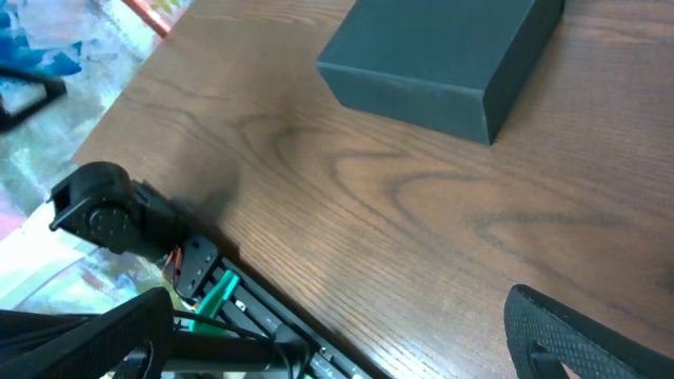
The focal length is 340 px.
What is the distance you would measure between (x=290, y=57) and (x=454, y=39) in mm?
327

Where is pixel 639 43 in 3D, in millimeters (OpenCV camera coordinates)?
(288, -136, 319)

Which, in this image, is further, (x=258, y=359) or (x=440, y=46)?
(x=440, y=46)

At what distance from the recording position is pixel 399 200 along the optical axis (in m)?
0.36

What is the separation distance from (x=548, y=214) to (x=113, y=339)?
320 millimetres

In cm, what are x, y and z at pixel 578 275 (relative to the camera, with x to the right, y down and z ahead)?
(19.1, 6.8, 26.4)

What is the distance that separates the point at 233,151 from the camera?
532mm

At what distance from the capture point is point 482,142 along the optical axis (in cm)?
34.4

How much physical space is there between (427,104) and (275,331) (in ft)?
0.89

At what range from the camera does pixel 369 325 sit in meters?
0.32

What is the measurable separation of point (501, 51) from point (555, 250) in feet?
0.56

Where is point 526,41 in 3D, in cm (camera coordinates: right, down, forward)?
(17.7, -13.5, 31.2)

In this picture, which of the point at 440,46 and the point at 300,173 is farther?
the point at 300,173

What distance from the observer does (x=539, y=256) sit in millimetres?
282

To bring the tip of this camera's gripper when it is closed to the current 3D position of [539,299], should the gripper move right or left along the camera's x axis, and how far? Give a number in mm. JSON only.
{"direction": "right", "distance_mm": 50}

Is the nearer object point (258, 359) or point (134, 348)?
point (134, 348)

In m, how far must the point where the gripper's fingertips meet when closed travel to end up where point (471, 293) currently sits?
0.24

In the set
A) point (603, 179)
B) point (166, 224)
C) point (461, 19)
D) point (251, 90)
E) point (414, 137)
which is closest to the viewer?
point (603, 179)

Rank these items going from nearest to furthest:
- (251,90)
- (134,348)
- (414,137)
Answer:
(134,348) < (414,137) < (251,90)

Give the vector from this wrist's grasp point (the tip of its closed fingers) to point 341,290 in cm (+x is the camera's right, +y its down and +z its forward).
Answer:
(0.8, 7.0, 25.4)

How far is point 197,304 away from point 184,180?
0.22 metres

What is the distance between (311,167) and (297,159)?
0.096 feet

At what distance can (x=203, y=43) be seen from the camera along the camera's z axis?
0.75m

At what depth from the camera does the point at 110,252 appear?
393mm

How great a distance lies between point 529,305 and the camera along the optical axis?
8.2 cm

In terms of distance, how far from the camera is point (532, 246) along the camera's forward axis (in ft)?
0.94

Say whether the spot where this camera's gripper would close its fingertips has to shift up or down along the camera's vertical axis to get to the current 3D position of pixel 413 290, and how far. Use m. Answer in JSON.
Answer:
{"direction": "down", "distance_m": 0.060}
